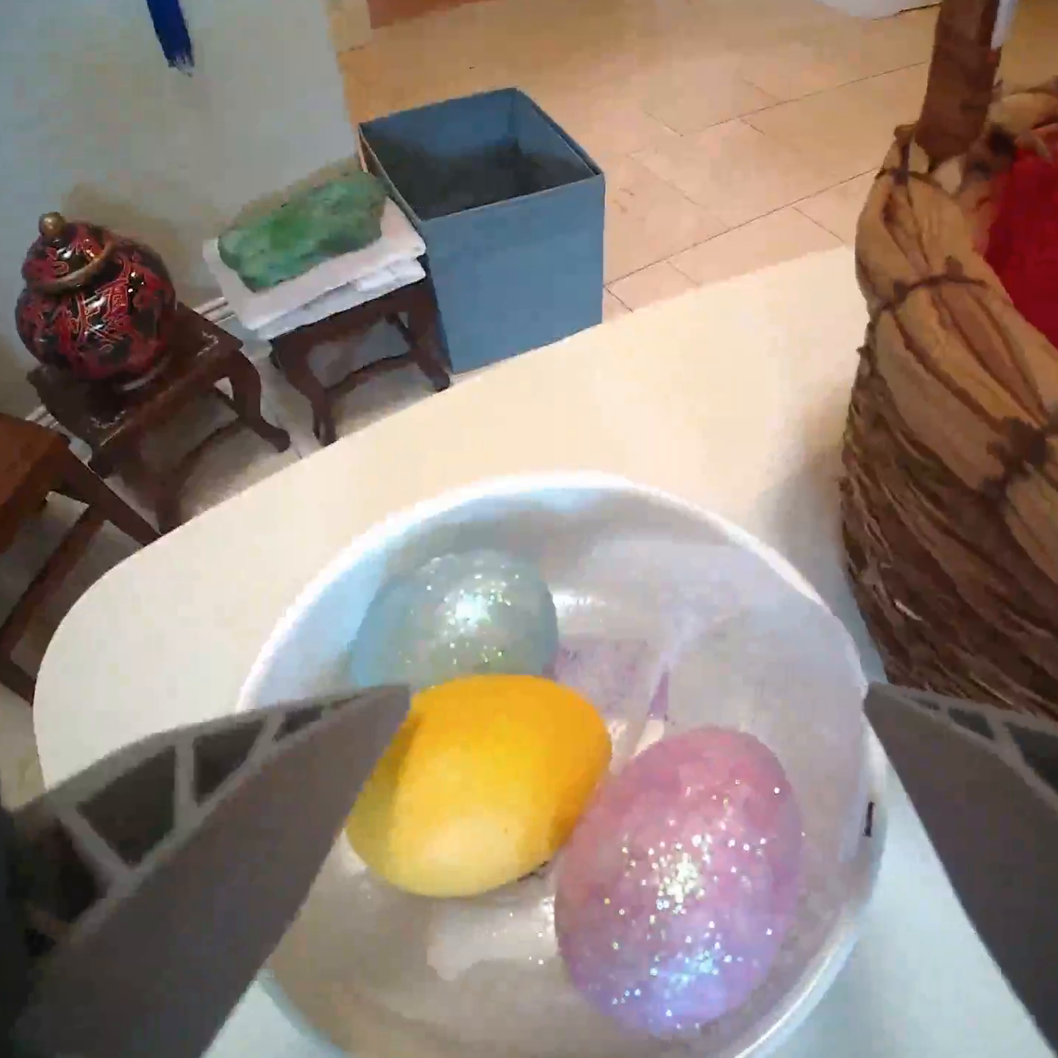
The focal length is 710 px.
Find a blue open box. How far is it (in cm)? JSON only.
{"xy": [500, 217], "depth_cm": 110.8}
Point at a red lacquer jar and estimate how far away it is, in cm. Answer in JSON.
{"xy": [96, 300], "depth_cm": 81.4}
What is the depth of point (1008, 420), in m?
0.11
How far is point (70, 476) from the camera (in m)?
0.87
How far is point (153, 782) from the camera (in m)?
0.07
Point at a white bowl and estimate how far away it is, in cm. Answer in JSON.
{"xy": [765, 632], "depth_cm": 17.4}
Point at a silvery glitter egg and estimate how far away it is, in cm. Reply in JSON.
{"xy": [456, 620], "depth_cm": 15.7}
